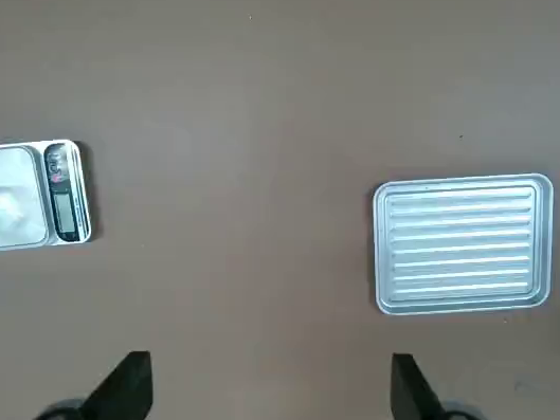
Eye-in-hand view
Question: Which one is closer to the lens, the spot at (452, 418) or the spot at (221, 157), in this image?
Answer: The spot at (452, 418) is nearer the lens.

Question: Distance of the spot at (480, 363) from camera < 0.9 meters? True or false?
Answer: true

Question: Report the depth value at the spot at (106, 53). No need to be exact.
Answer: Maybe 0.59 meters.

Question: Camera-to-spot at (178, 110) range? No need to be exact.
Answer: Maybe 0.59 meters.

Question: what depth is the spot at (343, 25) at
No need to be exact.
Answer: Maybe 0.57 meters.

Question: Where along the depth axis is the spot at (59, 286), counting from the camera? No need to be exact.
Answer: Estimated at 0.63 meters.

